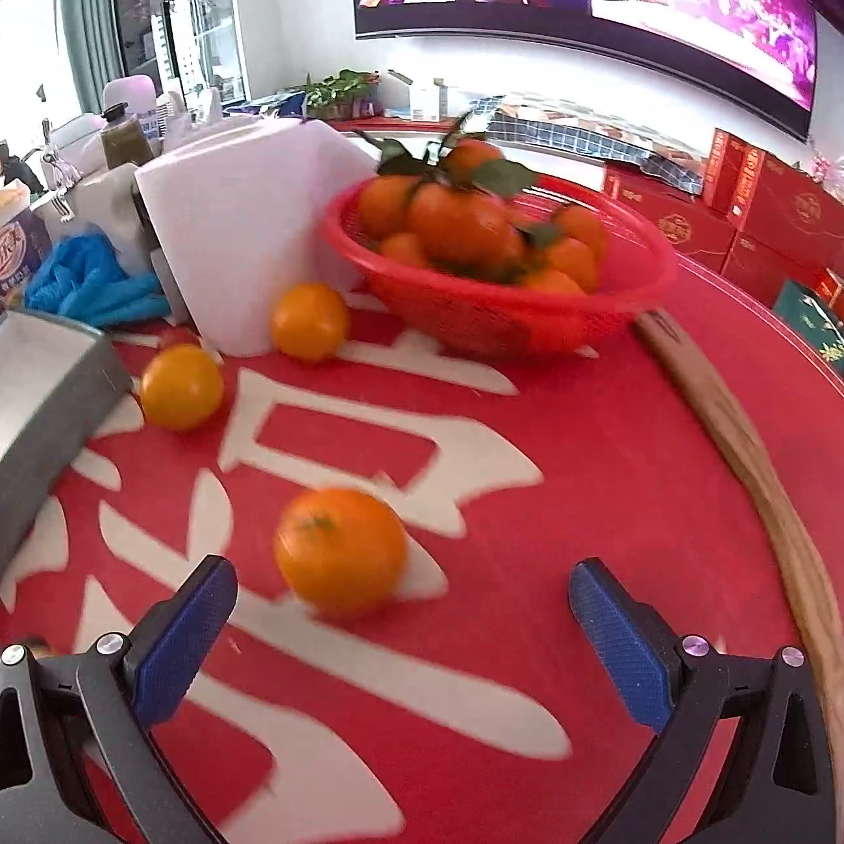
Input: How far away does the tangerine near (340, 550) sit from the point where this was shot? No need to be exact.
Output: ~9 cm
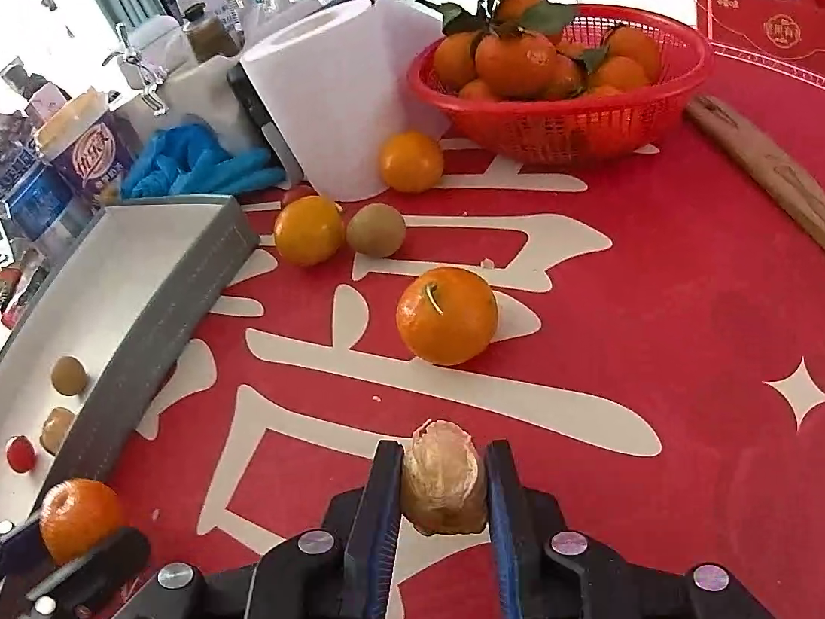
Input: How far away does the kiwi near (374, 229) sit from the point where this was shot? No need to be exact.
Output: ~20 cm
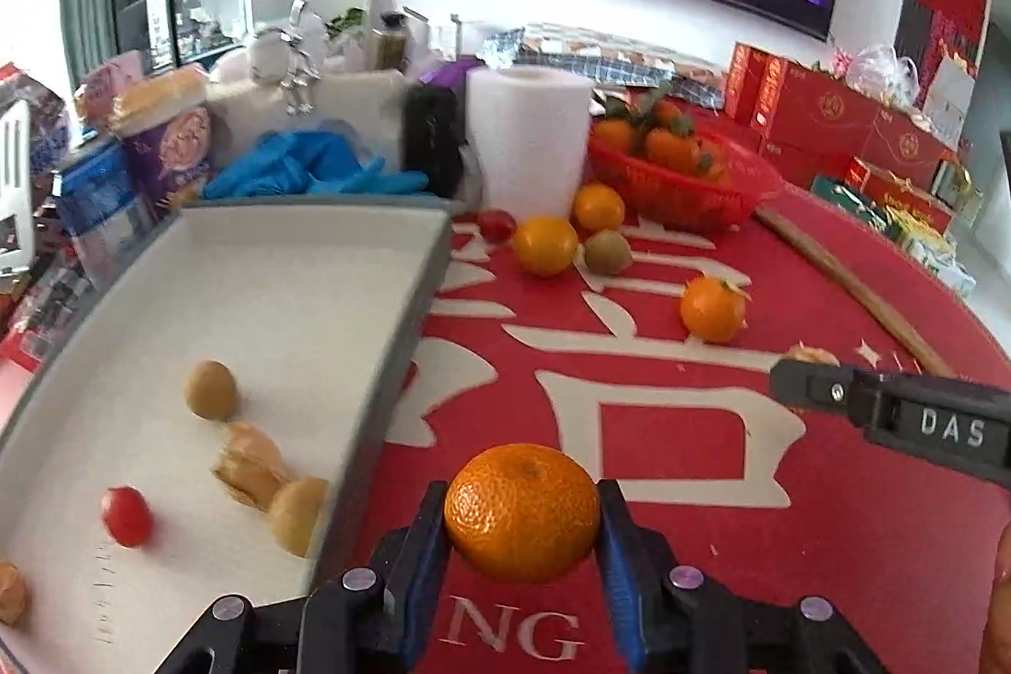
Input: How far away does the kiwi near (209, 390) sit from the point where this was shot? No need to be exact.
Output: ~15 cm
